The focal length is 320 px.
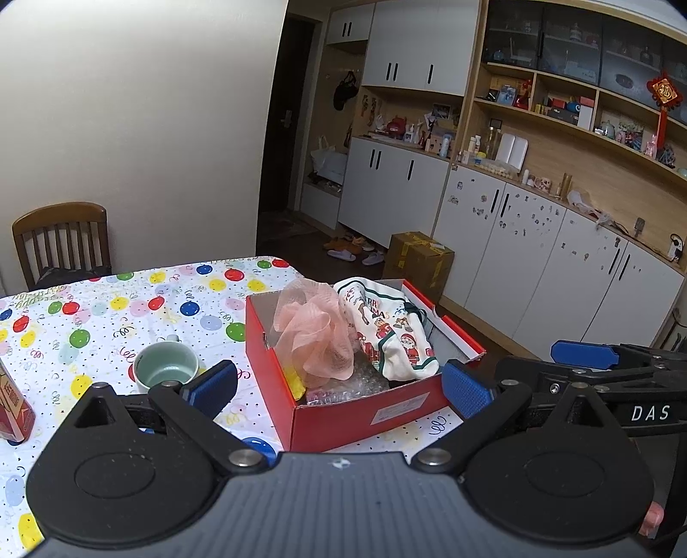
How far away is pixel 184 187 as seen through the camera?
1.155m

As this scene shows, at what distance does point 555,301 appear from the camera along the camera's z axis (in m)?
1.488

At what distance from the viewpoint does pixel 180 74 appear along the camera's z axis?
90.5cm

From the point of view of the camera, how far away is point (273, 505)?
0.044 meters

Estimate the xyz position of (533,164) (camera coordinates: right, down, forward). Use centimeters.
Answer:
(123.1, -77.2, 167.2)

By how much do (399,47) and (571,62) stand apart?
1.239 m

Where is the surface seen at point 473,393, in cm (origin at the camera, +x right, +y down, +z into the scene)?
(4.7, 3.8, 10.1)

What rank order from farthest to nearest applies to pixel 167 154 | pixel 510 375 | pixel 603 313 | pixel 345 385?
pixel 603 313 > pixel 167 154 > pixel 345 385 > pixel 510 375

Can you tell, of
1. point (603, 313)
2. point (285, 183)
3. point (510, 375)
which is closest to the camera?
point (510, 375)

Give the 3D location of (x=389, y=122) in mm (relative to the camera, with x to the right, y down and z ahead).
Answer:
(413, -1383, 2456)

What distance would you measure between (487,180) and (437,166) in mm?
376

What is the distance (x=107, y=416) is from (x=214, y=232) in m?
1.390

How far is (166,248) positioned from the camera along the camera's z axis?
4.009 feet

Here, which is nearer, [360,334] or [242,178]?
[360,334]

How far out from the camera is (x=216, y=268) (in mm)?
671

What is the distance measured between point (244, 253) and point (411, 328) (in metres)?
1.234

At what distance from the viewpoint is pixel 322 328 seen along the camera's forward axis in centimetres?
34.4

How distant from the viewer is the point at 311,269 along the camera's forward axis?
90.98 inches

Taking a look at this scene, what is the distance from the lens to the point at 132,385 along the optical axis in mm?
361

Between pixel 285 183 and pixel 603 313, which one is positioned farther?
pixel 285 183

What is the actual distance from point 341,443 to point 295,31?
325.0 centimetres

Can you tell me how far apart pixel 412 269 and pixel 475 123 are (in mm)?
1059

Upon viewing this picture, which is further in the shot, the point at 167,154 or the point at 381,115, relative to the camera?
the point at 381,115
